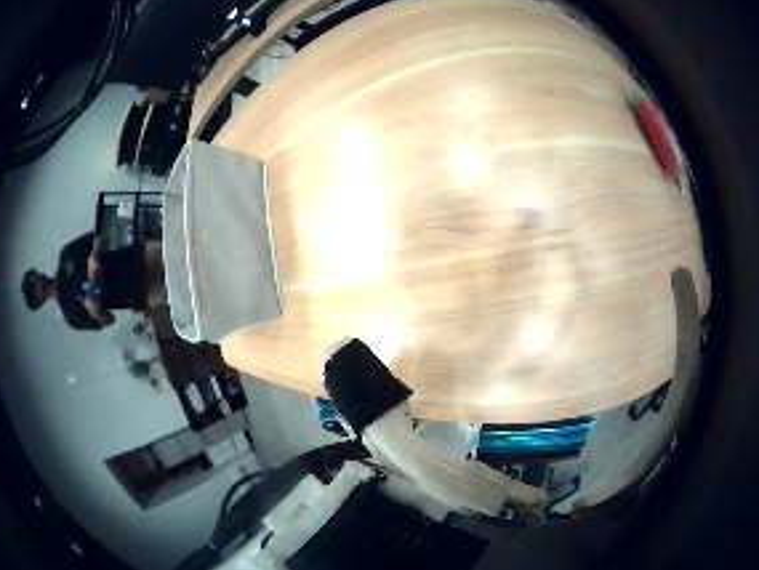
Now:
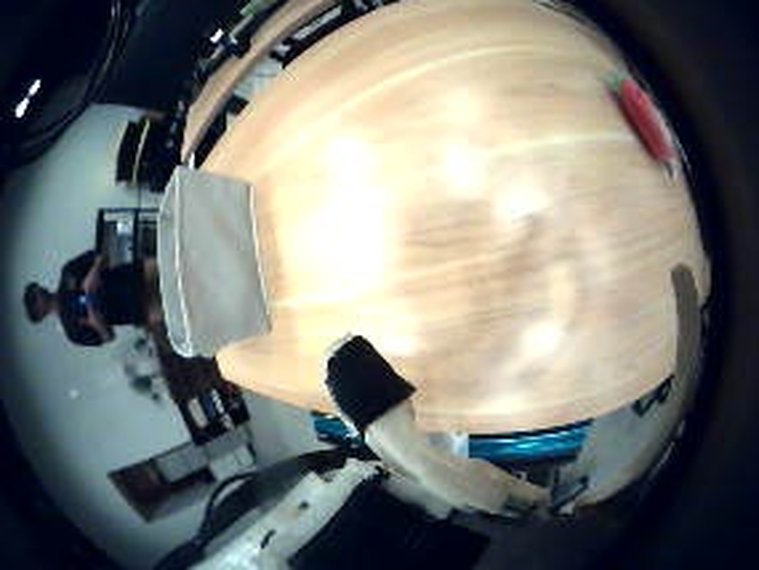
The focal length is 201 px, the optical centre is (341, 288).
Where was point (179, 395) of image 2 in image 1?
[177, 380]
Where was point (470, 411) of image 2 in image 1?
[470, 402]
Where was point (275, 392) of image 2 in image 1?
[281, 379]
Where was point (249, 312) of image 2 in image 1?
[259, 295]
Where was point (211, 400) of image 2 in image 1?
[209, 385]
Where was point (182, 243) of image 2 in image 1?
[192, 221]
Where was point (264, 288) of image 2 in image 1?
[276, 271]
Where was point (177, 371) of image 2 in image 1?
[175, 356]
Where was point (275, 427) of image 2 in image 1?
[274, 413]
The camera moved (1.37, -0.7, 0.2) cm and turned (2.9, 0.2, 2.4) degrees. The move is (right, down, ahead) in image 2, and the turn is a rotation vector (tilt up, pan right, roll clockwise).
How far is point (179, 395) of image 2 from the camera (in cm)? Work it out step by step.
In image 1: (177, 380)
Lens distortion: too large to triangulate
Estimated depth ~ 154.2 cm
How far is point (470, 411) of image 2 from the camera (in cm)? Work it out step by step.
In image 1: (470, 402)
Lens distortion: too large to triangulate
Estimated depth ~ 19.2 cm
